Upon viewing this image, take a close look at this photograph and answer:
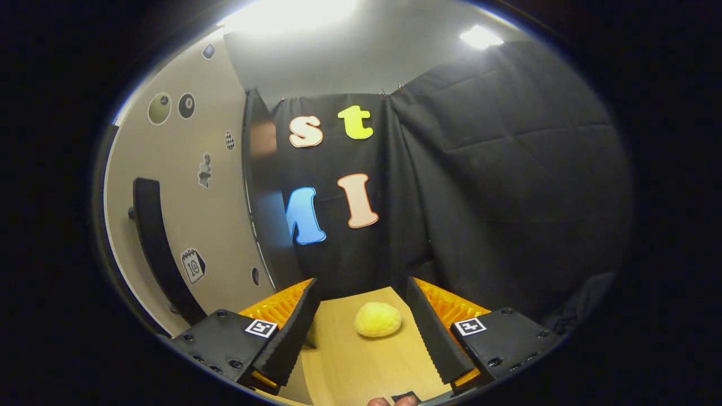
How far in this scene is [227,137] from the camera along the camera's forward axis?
0.25 m

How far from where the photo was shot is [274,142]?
609 millimetres

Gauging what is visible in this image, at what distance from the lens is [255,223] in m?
0.34

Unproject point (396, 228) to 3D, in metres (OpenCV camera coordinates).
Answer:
(0.185, 0.130, 0.951)

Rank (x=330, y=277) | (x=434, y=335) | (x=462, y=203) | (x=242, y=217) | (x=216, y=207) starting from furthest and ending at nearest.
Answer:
1. (x=330, y=277)
2. (x=462, y=203)
3. (x=242, y=217)
4. (x=216, y=207)
5. (x=434, y=335)

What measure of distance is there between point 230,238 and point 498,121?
0.94 metres

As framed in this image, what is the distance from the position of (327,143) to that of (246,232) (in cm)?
80.2

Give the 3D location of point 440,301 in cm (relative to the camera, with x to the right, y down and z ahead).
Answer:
(5.3, 7.3, 9.8)

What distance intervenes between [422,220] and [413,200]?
132 millimetres

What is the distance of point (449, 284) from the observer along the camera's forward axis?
0.76 metres

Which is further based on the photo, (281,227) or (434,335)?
(281,227)

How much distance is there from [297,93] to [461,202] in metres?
1.25

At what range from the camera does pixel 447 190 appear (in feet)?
2.55

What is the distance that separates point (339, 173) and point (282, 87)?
86.7cm

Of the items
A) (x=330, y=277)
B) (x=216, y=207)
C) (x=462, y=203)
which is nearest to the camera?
(x=216, y=207)

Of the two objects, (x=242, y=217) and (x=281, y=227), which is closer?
(x=242, y=217)

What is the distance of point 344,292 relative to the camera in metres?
0.90

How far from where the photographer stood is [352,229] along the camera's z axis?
93.5 centimetres

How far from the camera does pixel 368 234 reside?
0.95 metres

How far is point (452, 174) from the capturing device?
75.3 centimetres

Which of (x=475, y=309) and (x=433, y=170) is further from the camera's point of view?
(x=433, y=170)

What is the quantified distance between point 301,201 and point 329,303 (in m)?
0.60

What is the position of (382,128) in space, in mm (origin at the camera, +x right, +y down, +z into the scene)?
(127, -564, 1029)
